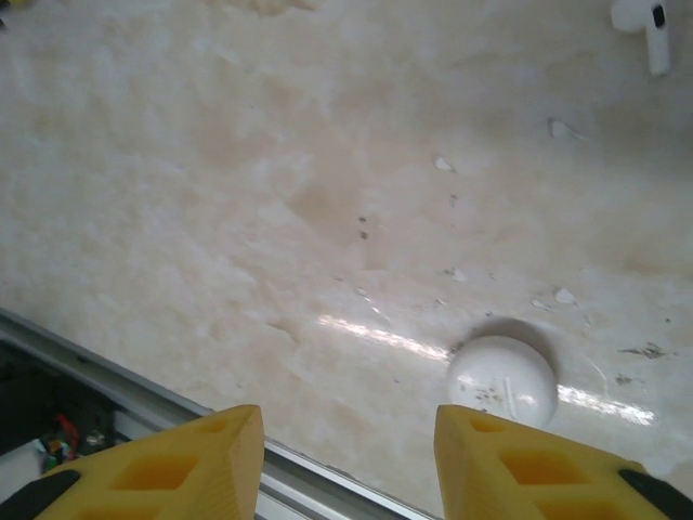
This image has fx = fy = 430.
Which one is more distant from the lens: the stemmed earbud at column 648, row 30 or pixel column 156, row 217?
pixel column 156, row 217

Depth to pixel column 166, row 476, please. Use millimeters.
72

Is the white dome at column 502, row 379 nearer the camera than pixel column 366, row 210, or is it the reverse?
white dome at column 502, row 379

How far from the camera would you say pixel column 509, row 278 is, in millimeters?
199

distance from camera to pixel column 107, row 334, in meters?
0.363

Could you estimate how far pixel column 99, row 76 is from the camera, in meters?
0.307

